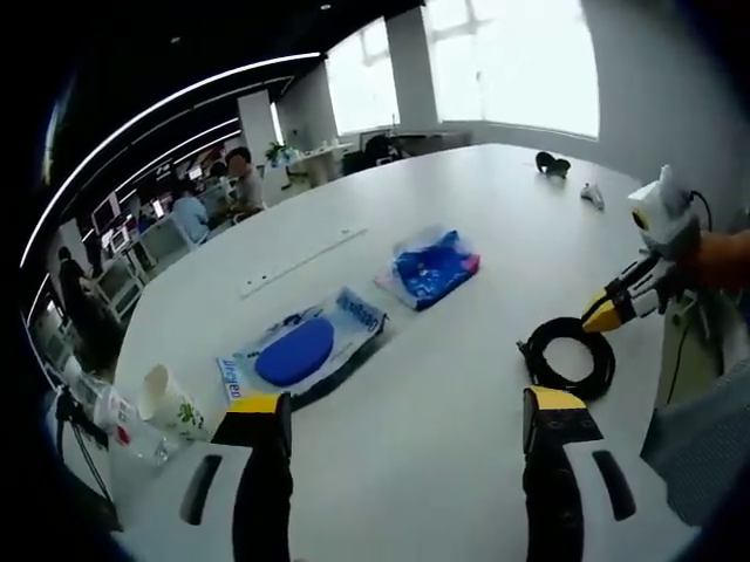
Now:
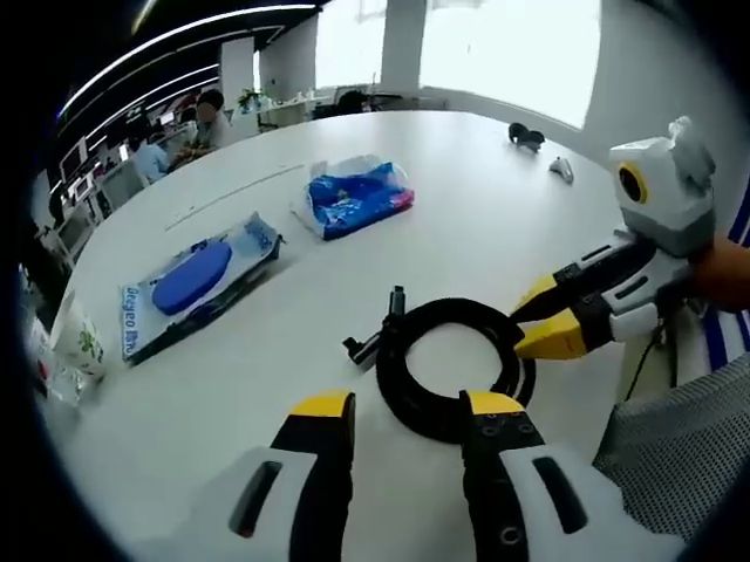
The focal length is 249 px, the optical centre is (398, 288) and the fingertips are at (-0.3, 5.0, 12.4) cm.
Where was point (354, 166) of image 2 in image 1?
[425, 239]
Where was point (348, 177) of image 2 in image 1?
[423, 250]
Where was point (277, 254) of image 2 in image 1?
[382, 329]
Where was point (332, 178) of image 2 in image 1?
[411, 254]
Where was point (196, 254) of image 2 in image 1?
[294, 329]
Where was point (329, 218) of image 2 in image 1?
[418, 290]
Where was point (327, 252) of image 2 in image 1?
[424, 322]
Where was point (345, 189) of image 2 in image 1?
[423, 261]
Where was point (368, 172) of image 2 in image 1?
[438, 242]
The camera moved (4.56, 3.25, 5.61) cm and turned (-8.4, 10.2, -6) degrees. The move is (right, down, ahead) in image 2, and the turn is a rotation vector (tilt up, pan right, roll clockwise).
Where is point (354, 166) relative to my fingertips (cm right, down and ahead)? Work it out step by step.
Same point in image 1: (425, 239)
Lens distortion: too large to triangulate
Estimated depth: about 28.7 cm
Right of the camera: about -5.7 cm
Down from the camera: about -15.6 cm
Offset = (right, down, depth) - fingertips = (-5.7, -15.6, 28.7) - (-0.3, 5.0, 12.4) = (-5.4, -20.6, 16.3) cm
Would closing now pinch that exact spot? no
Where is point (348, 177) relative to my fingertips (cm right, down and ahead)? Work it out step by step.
Same point in image 1: (423, 250)
Lens distortion: too large to triangulate
Estimated depth: about 27.8 cm
Right of the camera: about -6.1 cm
Down from the camera: about -13.7 cm
Offset = (right, down, depth) - fingertips = (-6.1, -13.7, 27.8) - (-0.3, 5.0, 12.4) = (-5.8, -18.7, 15.4) cm
Would closing now pinch that exact spot? no
